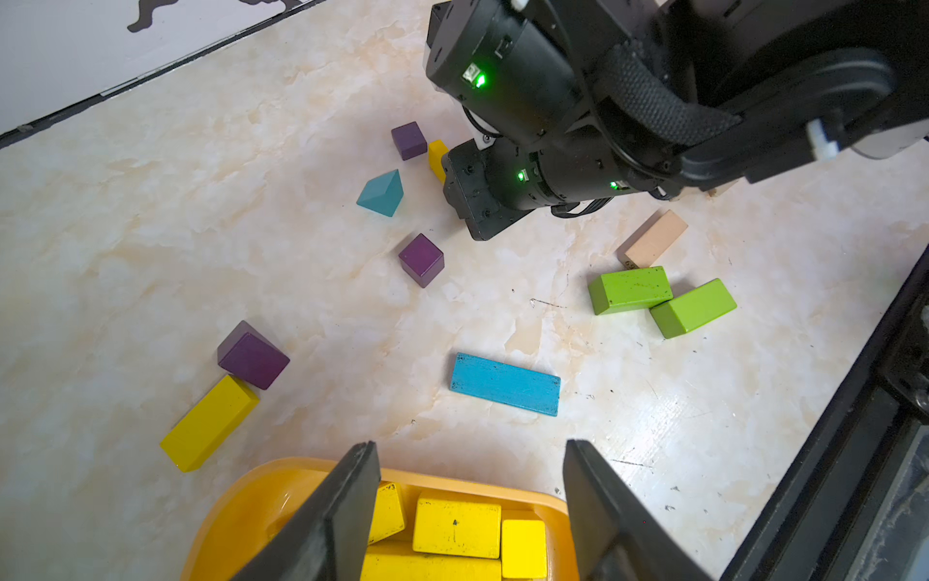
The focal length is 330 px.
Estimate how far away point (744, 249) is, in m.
0.343
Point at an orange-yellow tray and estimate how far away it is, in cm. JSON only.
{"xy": [241, 503], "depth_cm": 19.8}
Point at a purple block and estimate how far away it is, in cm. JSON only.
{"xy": [251, 354], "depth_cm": 25.9}
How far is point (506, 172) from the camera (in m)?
0.219
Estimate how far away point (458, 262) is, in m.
0.319
